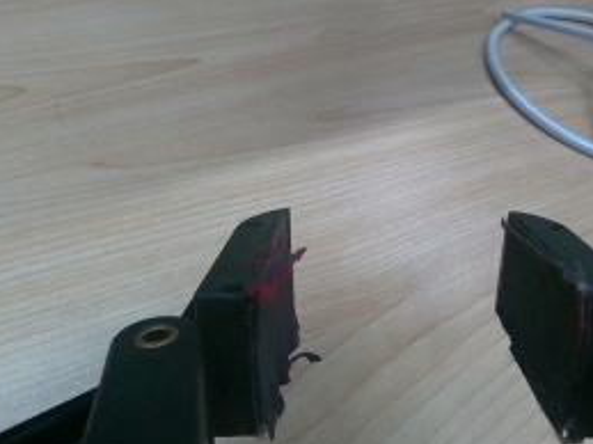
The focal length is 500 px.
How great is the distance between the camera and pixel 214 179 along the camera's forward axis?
19.3 cm

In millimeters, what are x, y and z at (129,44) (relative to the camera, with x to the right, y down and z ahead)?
(-75, -81, 239)

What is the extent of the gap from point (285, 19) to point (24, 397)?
20.9cm

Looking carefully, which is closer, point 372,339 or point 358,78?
point 372,339

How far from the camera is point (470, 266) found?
17.7 centimetres

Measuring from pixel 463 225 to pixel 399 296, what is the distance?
0.044 m

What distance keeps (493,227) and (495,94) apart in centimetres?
8.9

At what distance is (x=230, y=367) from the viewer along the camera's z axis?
7.7 centimetres

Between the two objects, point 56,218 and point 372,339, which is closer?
point 372,339

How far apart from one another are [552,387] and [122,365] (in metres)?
0.068

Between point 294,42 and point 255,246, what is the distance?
18.9 centimetres

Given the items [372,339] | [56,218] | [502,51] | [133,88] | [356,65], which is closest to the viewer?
[372,339]

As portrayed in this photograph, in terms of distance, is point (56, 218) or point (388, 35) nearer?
point (56, 218)

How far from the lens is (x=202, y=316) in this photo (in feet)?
0.246

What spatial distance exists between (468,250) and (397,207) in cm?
3.2

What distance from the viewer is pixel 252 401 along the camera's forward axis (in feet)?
0.256

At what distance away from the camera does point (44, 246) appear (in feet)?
0.556

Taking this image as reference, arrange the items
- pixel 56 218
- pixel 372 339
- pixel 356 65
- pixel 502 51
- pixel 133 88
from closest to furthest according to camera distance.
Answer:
1. pixel 372 339
2. pixel 56 218
3. pixel 133 88
4. pixel 356 65
5. pixel 502 51

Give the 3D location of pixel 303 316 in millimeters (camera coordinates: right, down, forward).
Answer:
(3, 31, 160)

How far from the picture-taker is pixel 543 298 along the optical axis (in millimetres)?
82

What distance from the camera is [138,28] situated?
248 mm

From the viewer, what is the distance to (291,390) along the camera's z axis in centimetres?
14.5

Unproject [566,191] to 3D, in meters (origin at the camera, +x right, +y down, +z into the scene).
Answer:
(0.118, -0.014, 0.206)
